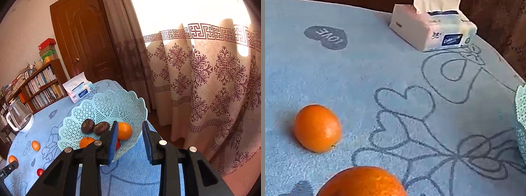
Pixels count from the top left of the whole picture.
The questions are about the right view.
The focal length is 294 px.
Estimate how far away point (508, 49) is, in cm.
101.2
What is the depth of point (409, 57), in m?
0.408
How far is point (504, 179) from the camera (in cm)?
27.0
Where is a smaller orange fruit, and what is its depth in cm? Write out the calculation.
Position in the image: (318, 127)
Opposite edges: (300, 109), (332, 147)
Span in pixels = √((332 − 300)² + (147 − 109)²) = 50 px
Actual span ≈ 4.0 cm
Depth = focal length × actual span / span in pixels = 294 × 4.0 / 50 = 23.5 cm
